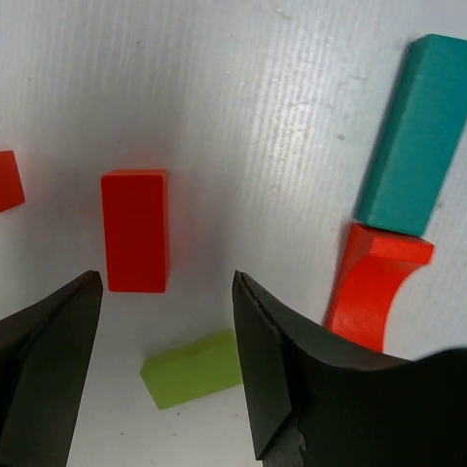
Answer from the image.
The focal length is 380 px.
Direction check: does moving the lime-green block at (199, 369) to the teal bar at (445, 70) mean going left or right in the image? right
Is the miss distance between the gripper's straight path and the red block at (133, 194) greater than 5cm? True or false? false
For moving the teal bar to the lime-green block at (199, 369), state the direction in the image: up or down. down
Advancing 7cm: do the gripper fingertips pass the red block at (133, 194)? True or false? true
